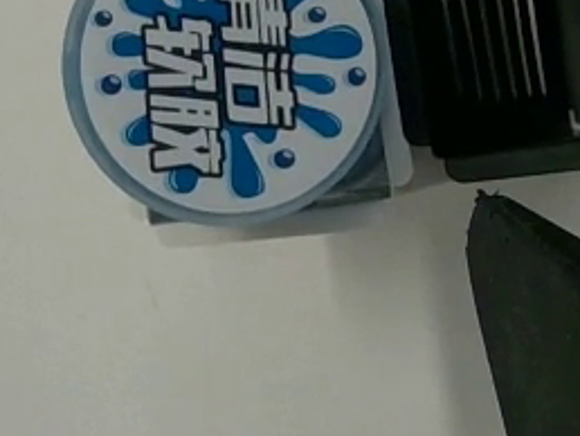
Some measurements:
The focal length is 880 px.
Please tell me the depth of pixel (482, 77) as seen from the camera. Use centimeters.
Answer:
21.9 cm
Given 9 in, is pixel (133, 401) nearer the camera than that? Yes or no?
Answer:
No
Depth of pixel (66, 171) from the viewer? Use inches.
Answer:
15.9 in
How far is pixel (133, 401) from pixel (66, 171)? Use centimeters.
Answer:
10.7 cm
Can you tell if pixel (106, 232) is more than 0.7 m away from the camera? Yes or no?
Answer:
No
